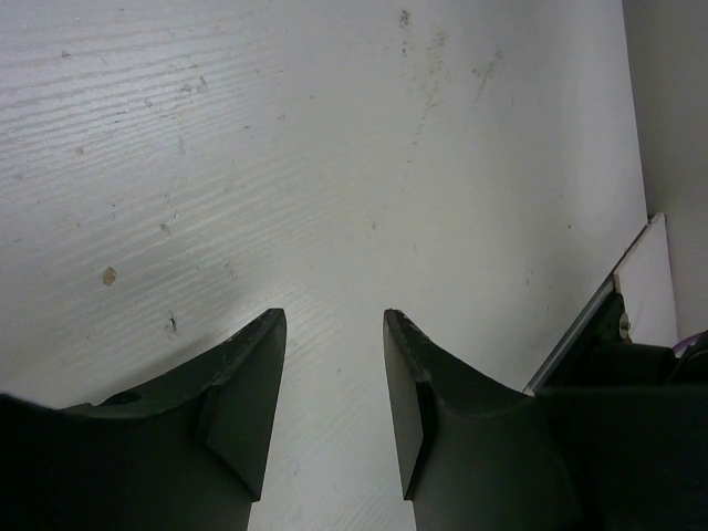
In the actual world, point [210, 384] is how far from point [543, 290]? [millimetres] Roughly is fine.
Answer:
327 mm
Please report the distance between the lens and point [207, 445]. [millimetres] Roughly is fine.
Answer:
75 mm
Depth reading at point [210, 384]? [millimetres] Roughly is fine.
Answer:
83 mm
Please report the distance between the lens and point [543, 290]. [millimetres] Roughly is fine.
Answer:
351 mm
